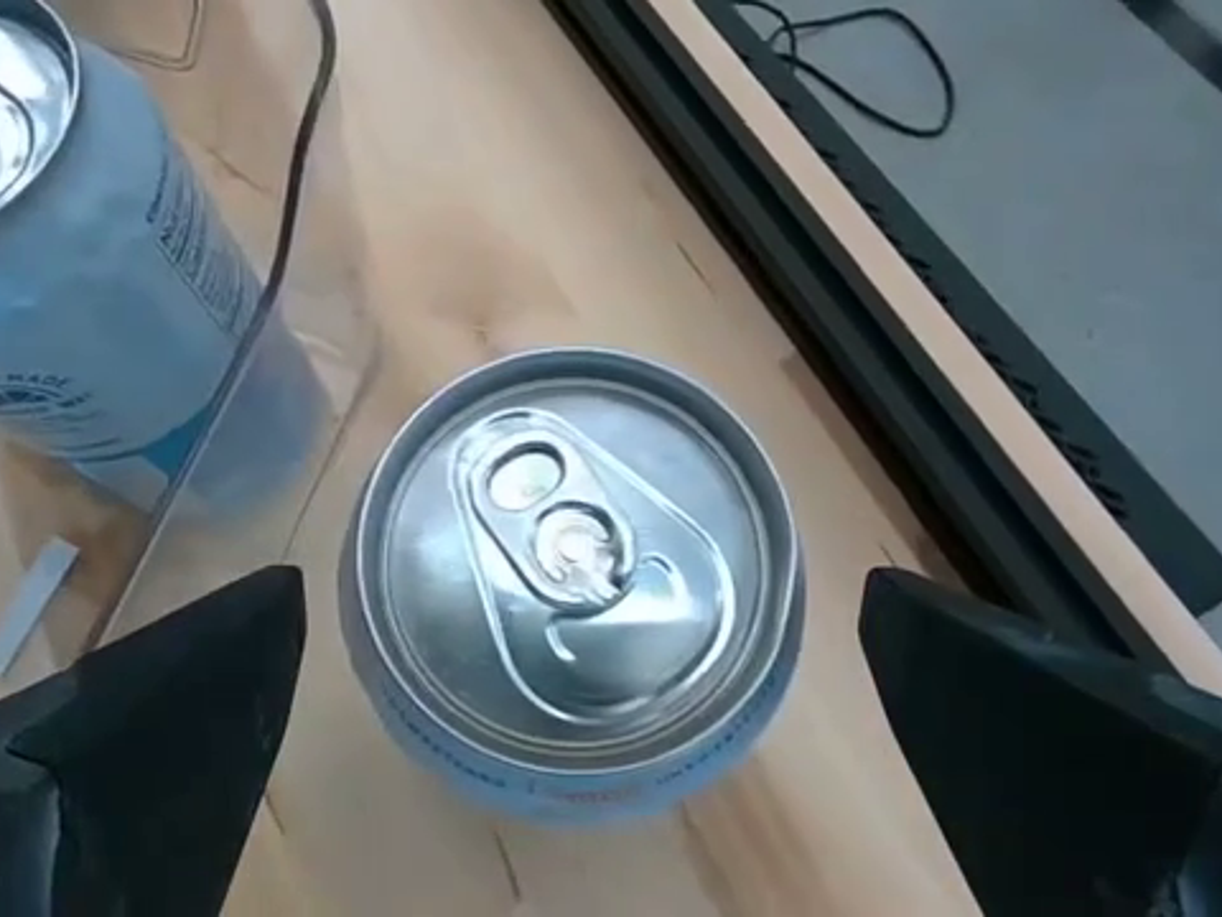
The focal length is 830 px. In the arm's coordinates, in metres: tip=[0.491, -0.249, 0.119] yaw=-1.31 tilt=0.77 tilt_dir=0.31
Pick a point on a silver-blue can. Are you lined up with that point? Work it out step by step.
Silver-blue can: pixel (576, 576)
Spot straight below the gripper: (582, 601)
Offset right in the image ≈ -0.001 m
Offset up in the image ≈ -0.001 m
Image right, in the arm's axes = (cos(yaw), sin(yaw)) = (cos(-1.31), sin(-1.31)) = (0.258, -0.966)
Image up, in the arm's axes = (-sin(yaw), cos(yaw)) = (0.966, 0.258)
Move = offset right × image right + offset up × image up = -0.001 × (0.258, -0.966) + (-0.001) × (0.966, 0.258) = (-0.001, 0.001) m
Goal = tip + move = (0.491, -0.249) + (-0.001, 0.001) = (0.490, -0.248) m
Length of the move = √((-0.001)² + 0.001²) = 0.001 m
Lined up (within 0.02 m)? 0.001 < 0.02, so yes
